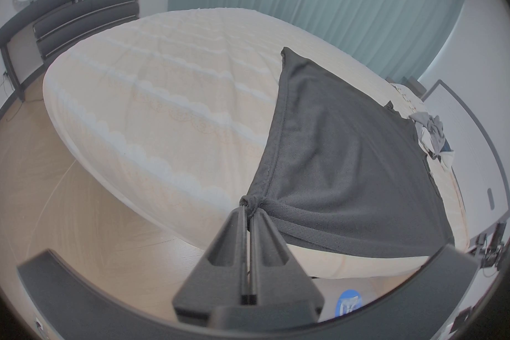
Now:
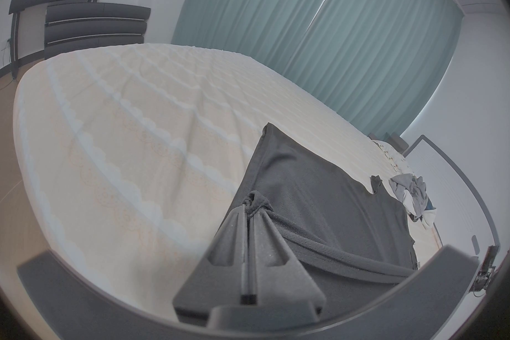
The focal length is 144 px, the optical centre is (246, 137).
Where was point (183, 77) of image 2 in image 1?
[204, 33]
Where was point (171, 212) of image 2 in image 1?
[237, 118]
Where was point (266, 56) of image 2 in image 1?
[270, 7]
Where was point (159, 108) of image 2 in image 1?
[198, 56]
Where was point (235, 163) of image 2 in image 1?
[273, 87]
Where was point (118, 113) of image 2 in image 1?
[164, 64]
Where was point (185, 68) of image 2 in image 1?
[202, 26]
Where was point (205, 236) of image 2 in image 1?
[267, 132]
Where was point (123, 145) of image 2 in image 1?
[181, 82]
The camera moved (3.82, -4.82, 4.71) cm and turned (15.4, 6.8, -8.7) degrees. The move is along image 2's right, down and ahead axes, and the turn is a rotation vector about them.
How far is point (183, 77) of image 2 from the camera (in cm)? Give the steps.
In image 1: (204, 33)
Lens distortion: too large to triangulate
Depth ≈ 31.0 cm
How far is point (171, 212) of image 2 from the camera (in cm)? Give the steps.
In image 1: (237, 118)
Lens distortion: too large to triangulate
Depth ≈ 11.1 cm
